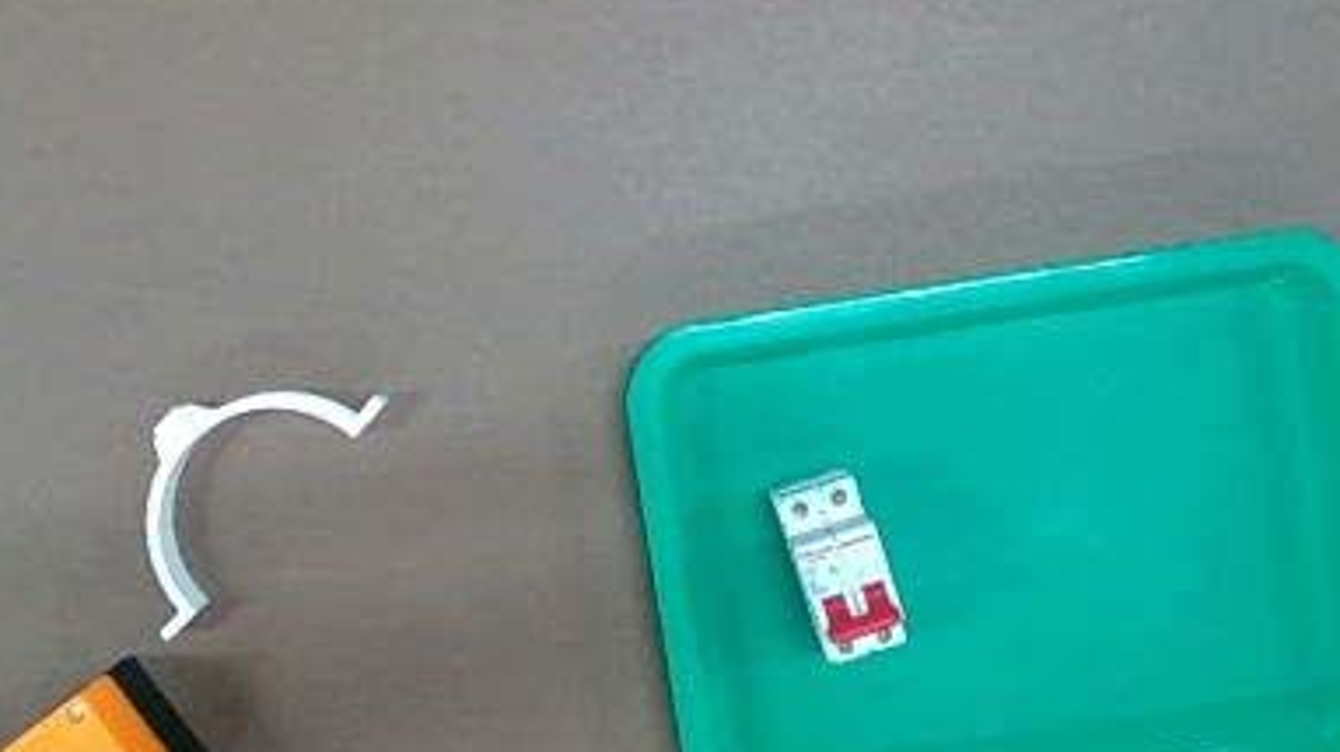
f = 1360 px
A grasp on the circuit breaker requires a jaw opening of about 39 millimeters.
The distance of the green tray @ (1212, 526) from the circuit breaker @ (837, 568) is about 188 millimeters.
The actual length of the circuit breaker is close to 77 millimeters.
